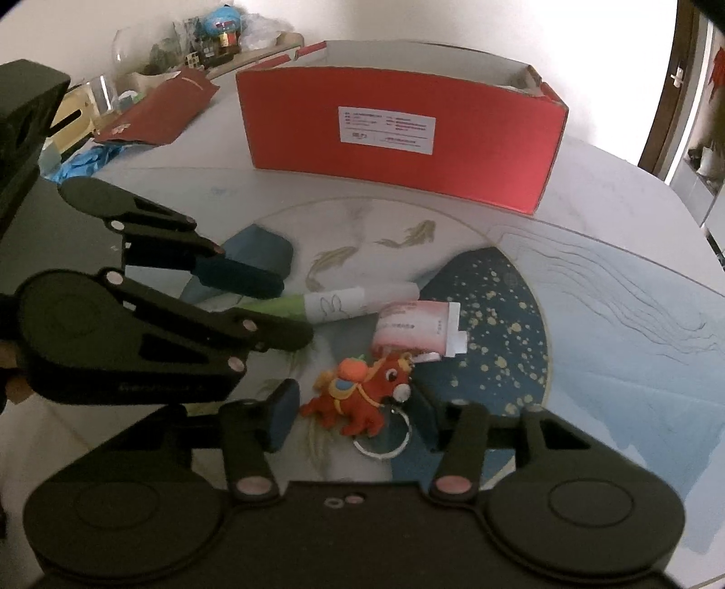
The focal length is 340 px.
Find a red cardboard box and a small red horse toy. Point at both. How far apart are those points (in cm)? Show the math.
Red cardboard box: at (454, 121), depth ≈ 22.1 cm
Small red horse toy: at (353, 391), depth ≈ 15.5 cm
Difference across the image ≈ 19.7 cm
Depth difference = 22.1 - 15.5 = 6.6 cm
Distance = √(difference across the image² + depth difference²) = √(19.7² + 6.6²) = 20.8 cm
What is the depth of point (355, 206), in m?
0.272
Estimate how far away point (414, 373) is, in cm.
17.6
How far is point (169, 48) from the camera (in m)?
0.661
